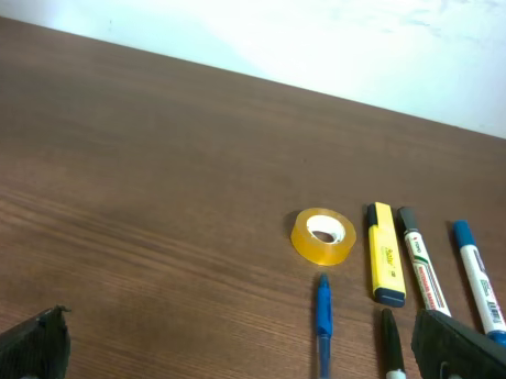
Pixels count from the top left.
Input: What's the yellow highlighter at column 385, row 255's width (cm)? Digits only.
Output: 2.8
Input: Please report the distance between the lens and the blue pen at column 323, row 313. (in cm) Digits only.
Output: 26.3
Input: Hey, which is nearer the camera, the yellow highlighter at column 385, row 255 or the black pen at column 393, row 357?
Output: black pen
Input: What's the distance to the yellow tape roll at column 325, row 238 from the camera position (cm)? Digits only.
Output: 33.3
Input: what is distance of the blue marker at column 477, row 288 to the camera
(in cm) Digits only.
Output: 30.4
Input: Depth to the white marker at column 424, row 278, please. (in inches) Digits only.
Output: 11.9
